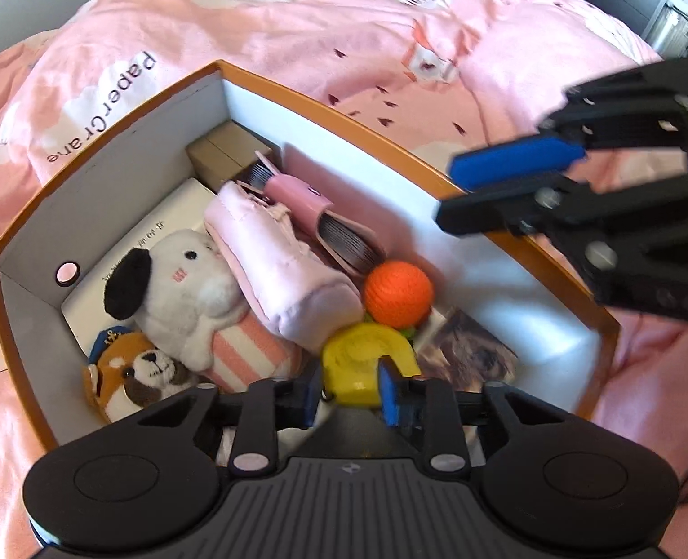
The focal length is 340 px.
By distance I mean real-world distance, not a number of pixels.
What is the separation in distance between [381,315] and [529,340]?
0.095 metres

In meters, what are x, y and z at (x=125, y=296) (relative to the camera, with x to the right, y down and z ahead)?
(-0.114, 0.008, 0.149)

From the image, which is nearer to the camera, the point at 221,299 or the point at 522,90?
the point at 221,299

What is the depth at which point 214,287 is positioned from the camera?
0.163 metres

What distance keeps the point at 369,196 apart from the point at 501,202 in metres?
0.103

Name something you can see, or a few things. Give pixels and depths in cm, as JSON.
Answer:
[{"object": "box", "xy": [328, 113], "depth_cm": 16.6}, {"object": "orange ball", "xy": [399, 294], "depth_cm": 19.6}, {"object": "yellow tape measure", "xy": [365, 367], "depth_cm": 17.0}]

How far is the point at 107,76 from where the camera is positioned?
0.846 ft

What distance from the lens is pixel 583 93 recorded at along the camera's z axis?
96 millimetres

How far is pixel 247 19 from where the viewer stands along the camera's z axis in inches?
12.94

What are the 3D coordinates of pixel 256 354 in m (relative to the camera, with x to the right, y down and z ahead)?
(-0.046, 0.039, 0.170)

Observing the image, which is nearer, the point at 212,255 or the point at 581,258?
the point at 581,258

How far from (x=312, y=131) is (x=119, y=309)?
0.149m

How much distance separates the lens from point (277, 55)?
28.9cm

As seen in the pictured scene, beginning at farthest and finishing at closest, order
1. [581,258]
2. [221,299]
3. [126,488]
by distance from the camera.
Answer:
[221,299]
[581,258]
[126,488]

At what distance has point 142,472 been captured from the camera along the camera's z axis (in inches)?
1.98

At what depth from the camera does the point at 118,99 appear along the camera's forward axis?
27.1 centimetres

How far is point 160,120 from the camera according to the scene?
188 millimetres

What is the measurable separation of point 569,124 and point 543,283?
0.257ft
